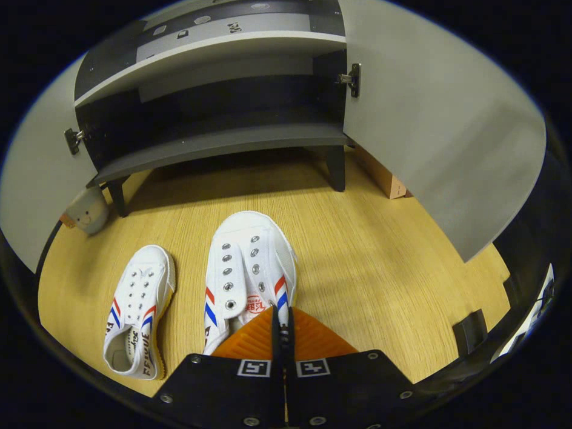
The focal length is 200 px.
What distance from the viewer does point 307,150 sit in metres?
0.515

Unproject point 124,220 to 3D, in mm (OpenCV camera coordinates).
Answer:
(-366, 12, 329)

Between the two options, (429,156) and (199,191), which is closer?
(429,156)

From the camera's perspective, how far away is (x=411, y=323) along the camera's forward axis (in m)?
0.174

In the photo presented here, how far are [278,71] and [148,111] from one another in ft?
1.308

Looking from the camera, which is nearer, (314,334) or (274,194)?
(314,334)

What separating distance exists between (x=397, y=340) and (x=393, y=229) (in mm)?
205

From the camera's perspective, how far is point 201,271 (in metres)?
0.246

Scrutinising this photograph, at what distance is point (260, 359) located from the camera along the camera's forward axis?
6.8 cm

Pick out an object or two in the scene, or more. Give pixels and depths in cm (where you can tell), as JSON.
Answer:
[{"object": "black block", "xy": [470, 329]}, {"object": "shoe cabinet", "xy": [219, 141], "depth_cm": 27.7}, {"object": "white canvas shoe", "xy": [249, 262]}, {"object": "cardboard box", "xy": [382, 174], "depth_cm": 35.7}]

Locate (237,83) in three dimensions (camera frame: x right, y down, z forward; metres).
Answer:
(-0.128, -0.410, 0.406)

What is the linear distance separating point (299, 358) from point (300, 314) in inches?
1.88

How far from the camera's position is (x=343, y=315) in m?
0.197

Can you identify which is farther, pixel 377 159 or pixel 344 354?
pixel 377 159

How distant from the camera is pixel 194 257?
0.264 metres

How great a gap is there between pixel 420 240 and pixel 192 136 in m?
0.471

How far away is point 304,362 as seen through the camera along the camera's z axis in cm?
5.9

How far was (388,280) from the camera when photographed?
229 millimetres
